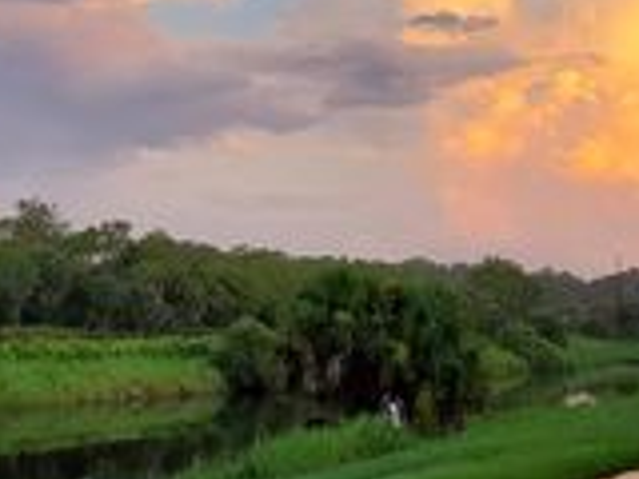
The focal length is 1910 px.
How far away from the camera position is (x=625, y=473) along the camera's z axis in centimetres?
3164

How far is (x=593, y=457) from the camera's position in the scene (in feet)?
106

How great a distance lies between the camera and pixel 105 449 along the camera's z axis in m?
63.3

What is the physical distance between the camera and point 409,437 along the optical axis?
47915 mm

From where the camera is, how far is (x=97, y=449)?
208 feet

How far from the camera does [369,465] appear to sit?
35452mm

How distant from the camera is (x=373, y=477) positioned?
31768 mm

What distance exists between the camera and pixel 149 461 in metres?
57.8
